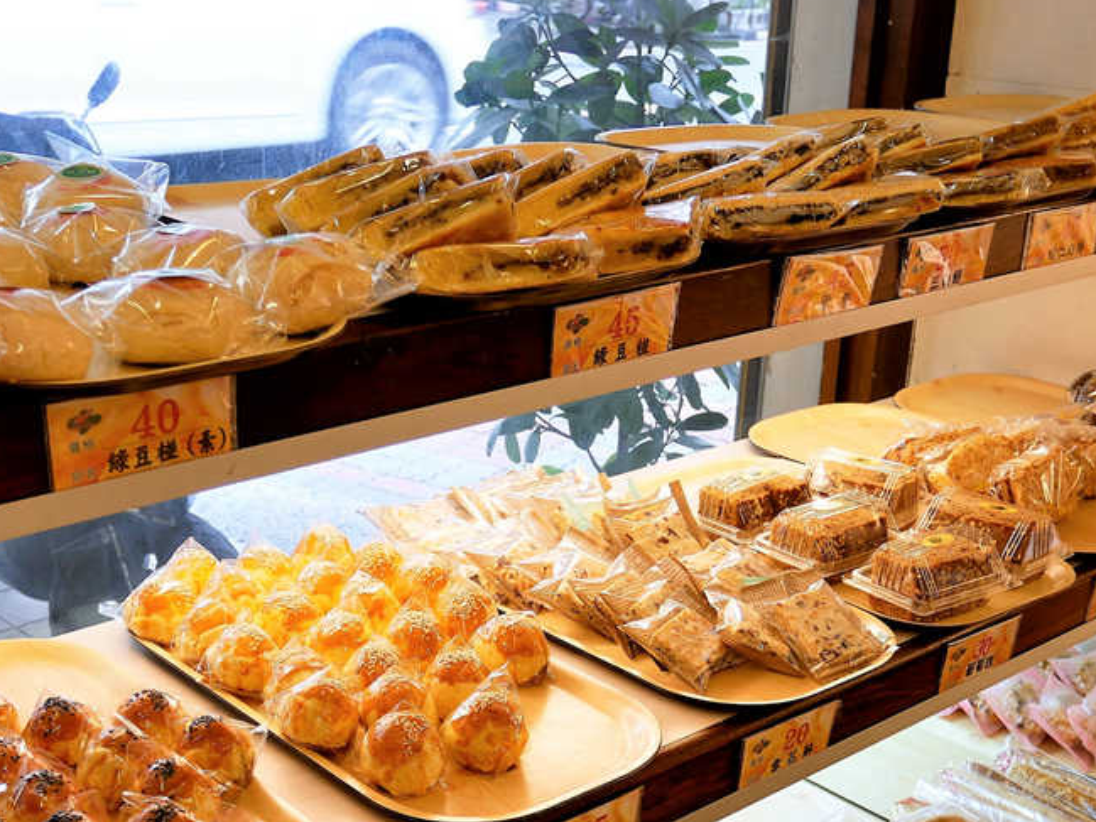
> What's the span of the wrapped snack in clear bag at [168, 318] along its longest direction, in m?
Probably 0.096 m.
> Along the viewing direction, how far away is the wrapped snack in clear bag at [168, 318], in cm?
About 105.3 cm from the camera.
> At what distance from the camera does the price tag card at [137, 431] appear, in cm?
The depth is 104.7 cm.
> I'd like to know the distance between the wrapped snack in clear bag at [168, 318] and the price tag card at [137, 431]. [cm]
It comes to 5.8 cm.
